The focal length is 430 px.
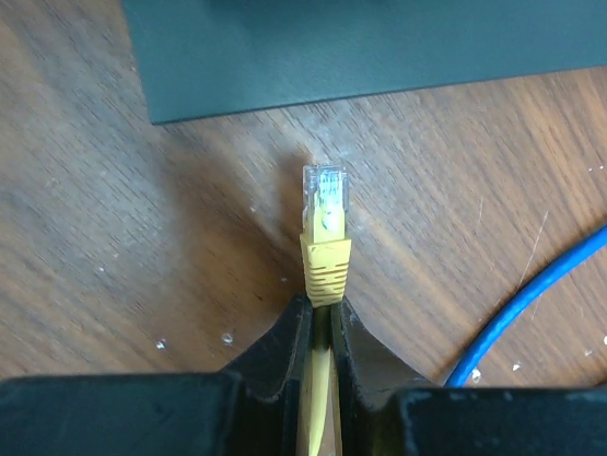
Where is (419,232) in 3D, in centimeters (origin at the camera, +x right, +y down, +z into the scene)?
(4.2, 0.2, 15.3)

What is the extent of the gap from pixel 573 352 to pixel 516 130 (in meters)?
0.11

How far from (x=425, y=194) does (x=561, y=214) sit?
0.06m

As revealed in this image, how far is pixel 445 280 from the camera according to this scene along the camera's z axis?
16.1cm

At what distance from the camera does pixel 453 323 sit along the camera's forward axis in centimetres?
16.7

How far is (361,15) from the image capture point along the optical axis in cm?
11.2

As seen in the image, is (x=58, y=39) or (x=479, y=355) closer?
(x=58, y=39)

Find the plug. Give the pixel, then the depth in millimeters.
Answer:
(325, 201), 116 millimeters

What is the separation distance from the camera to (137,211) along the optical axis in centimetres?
13.2

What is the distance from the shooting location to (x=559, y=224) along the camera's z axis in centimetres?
16.4

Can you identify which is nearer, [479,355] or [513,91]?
[513,91]

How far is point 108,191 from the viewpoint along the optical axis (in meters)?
0.13

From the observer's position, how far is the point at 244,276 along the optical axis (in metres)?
0.14

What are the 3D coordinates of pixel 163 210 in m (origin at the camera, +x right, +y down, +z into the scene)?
(-0.043, -0.005, 0.134)

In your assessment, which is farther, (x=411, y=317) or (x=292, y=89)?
(x=411, y=317)

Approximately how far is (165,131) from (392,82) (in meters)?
0.07

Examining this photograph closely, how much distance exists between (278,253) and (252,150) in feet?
0.11

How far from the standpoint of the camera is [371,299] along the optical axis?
0.16 m
